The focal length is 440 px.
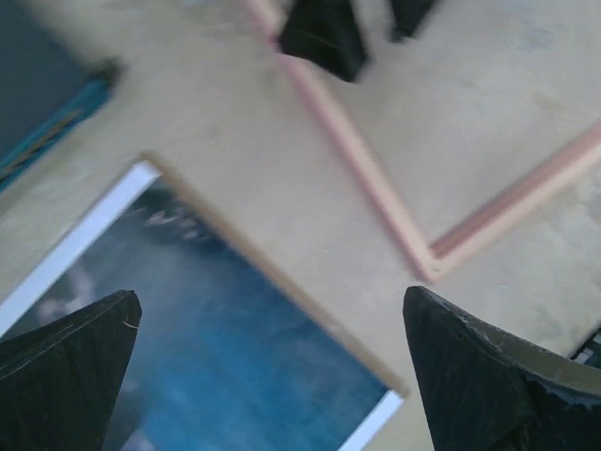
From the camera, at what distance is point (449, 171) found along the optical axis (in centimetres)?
38.8

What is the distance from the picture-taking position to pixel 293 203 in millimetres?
366

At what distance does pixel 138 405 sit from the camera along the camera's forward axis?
347mm

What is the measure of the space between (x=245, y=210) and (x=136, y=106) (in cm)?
11.8

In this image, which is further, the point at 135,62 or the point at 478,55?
the point at 478,55

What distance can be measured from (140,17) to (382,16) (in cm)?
19.9

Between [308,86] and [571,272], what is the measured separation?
29.8cm

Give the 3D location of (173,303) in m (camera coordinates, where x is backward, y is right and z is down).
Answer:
(-0.349, -0.101, 0.062)

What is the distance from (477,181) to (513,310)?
0.12m

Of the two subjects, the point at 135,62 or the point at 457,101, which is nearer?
the point at 135,62

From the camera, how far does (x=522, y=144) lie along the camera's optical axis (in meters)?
0.40

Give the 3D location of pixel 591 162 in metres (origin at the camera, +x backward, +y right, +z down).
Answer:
(-0.411, 0.272, -0.059)

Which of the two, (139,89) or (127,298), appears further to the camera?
(139,89)

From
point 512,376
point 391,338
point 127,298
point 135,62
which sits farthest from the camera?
point 391,338

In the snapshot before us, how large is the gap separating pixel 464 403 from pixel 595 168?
406mm

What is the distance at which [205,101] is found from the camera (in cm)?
35.1

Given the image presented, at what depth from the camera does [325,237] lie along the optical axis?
37.1 cm

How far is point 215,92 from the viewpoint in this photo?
0.35 metres

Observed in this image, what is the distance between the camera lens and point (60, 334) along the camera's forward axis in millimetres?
98

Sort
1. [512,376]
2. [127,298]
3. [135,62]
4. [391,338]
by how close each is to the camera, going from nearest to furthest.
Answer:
[512,376]
[127,298]
[135,62]
[391,338]

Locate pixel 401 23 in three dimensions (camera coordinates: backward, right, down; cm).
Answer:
(-24.3, 5.6, -11.2)

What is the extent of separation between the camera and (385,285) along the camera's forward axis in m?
0.38

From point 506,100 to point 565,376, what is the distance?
0.38 meters
